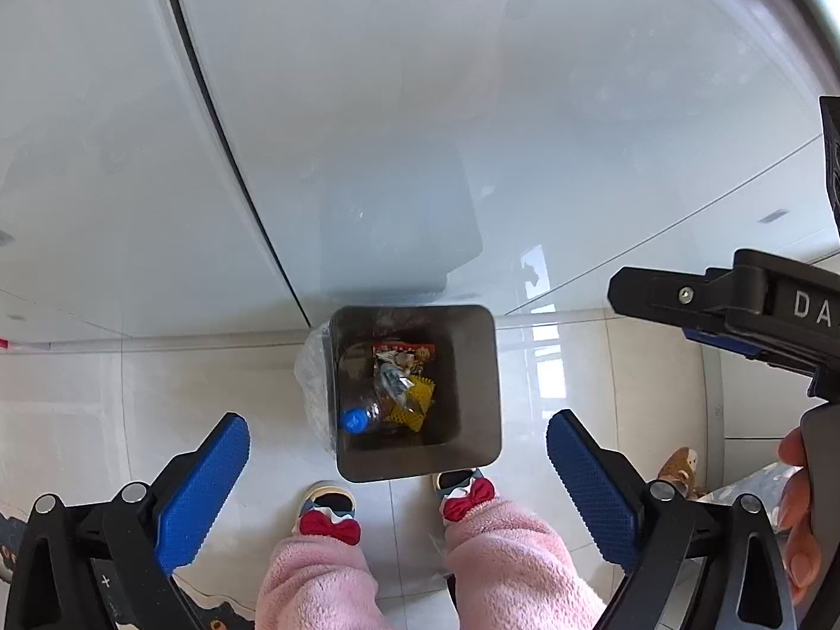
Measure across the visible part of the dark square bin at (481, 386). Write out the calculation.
Actual size ≈ 21.8 cm
Edge pixels: (331, 395), (499, 385)
Size in the image = √((499 - 331)² + (395 - 385)²) = 168 px
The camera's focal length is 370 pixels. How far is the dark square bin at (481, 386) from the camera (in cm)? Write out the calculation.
Distance = focal length × actual size / size in the image = 370 × 21.8 / 168 = 48.0 cm
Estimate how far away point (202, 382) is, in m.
0.661
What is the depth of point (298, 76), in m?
0.114
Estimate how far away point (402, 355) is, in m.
0.500
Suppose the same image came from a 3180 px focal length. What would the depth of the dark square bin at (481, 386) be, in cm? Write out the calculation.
Distance = focal length × actual size / size in the image = 3180 × 21.8 / 168 = 412.6 cm
